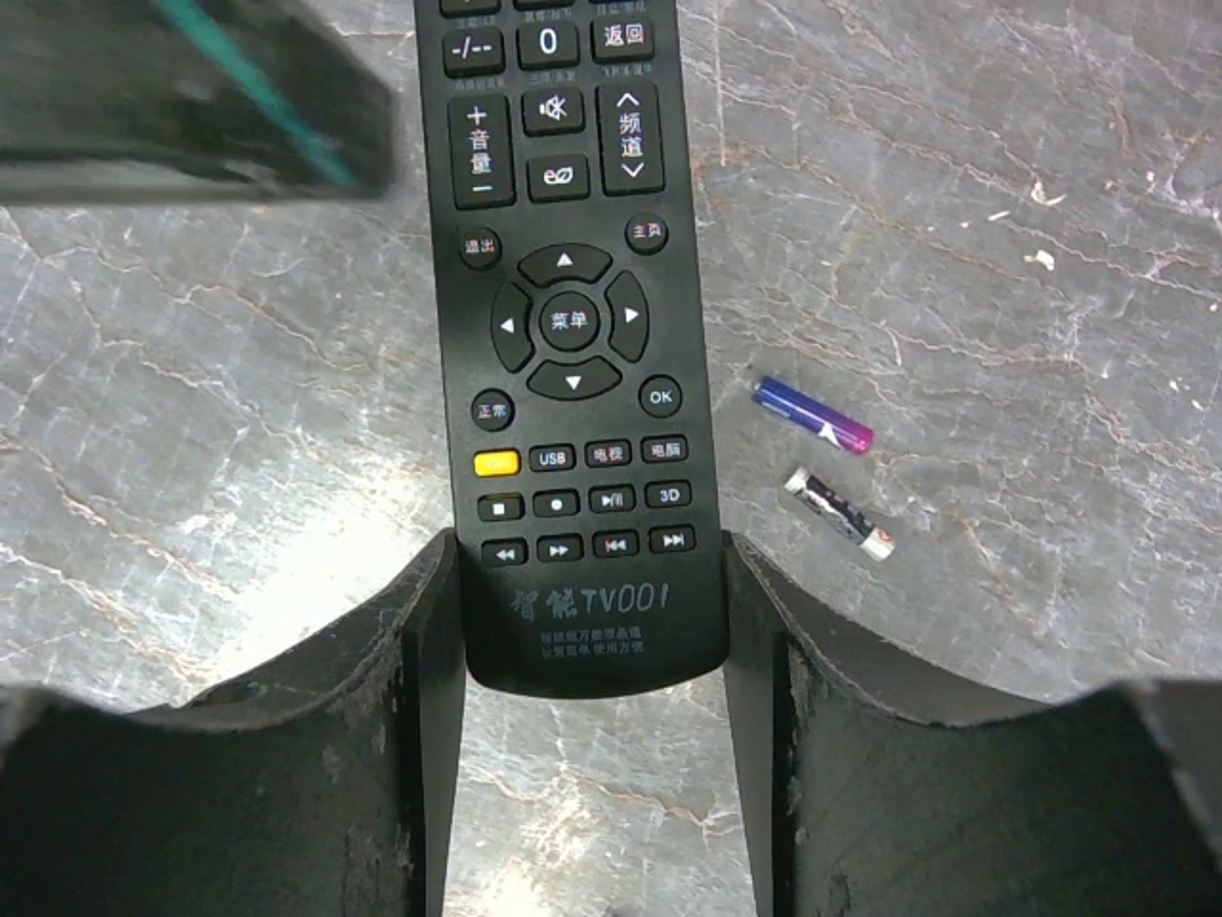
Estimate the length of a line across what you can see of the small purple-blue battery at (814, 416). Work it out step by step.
True size ≈ 4.4 cm
Edges: (755, 386), (869, 445)
Size in pixels = √((869 - 755)² + (445 - 386)²) = 128 px
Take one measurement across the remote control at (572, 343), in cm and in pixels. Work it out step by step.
True size ≈ 4.5 cm
Edges: (441, 354), (702, 333)
Size in pixels = √((702 - 441)² + (354 - 333)²) = 262 px
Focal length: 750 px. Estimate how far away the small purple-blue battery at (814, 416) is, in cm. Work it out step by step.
Depth = focal length · true size / size in pixels = 750 · 4.4 / 128 = 25.8 cm
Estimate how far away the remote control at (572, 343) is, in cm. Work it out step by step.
Depth = focal length · true size / size in pixels = 750 · 4.5 / 262 = 12.9 cm
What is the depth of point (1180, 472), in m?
0.264
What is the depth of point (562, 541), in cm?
12.8
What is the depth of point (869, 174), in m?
0.273
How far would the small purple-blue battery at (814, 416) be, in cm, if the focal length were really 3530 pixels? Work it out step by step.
Depth = focal length · true size / size in pixels = 3530 · 4.4 / 128 = 121.3 cm
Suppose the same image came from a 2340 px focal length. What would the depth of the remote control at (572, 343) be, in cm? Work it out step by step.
Depth = focal length · true size / size in pixels = 2340 · 4.5 / 262 = 40.2 cm
